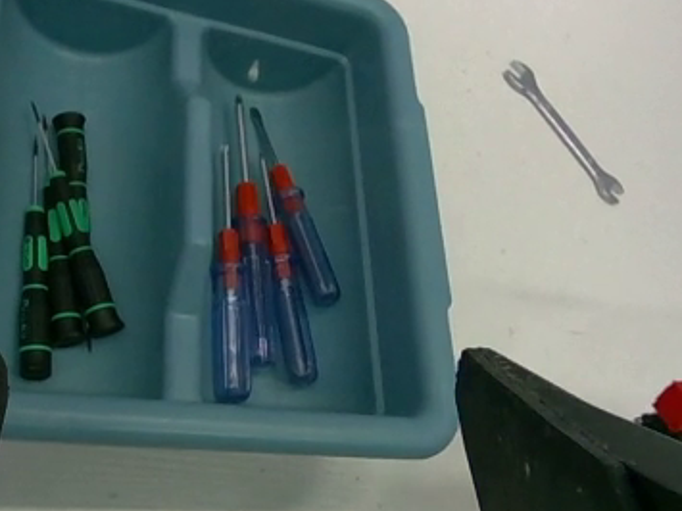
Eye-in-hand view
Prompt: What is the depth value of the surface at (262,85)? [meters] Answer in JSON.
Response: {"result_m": 0.514}

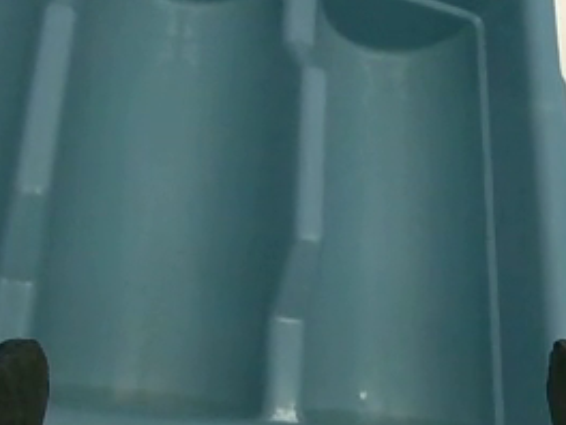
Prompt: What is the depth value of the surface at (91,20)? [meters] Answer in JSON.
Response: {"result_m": 0.425}

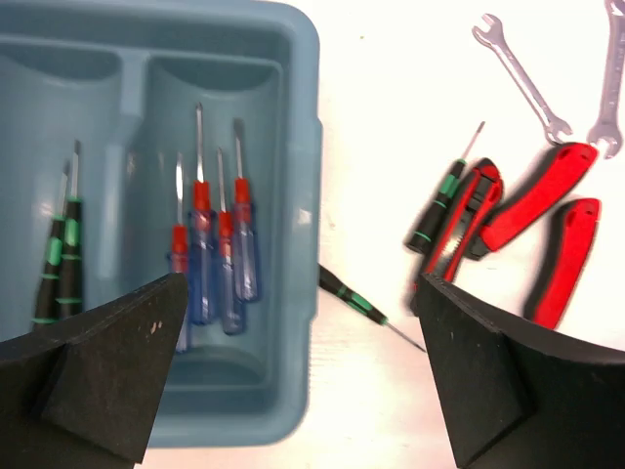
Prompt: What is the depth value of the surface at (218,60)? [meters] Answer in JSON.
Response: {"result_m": 0.289}

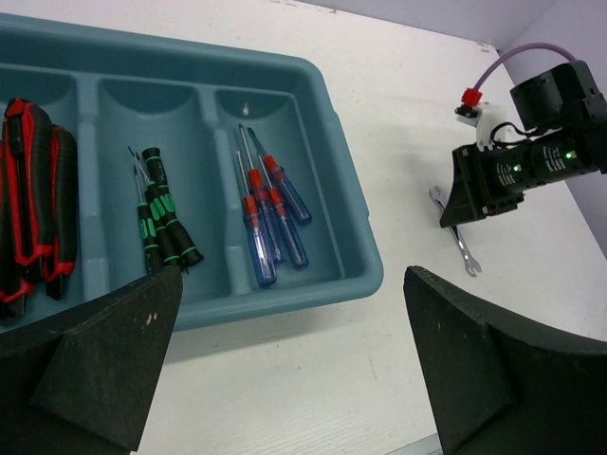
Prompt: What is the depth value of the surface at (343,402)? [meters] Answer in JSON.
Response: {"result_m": 0.395}

